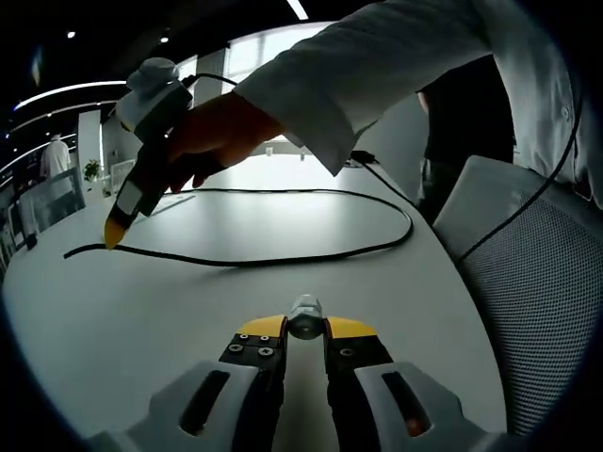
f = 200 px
Estimate depth: point <456, 217>. [mm] A rough figure will do. Don't use digits. Two hundred seventy millimetres
How far into the scene is point <414, 172>, counting from the camera in mm? A rough figure will do. Don't use digits. One thousand nine hundred twenty-six millimetres
Which is closer to where the photo was taken from, point <346, 284> or point <187, 314>? Point <187, 314>
Tell me the distance from the camera to point <381, 223>. [mm] A rough figure will do. Don't use digits. Three hundred forty-six millimetres
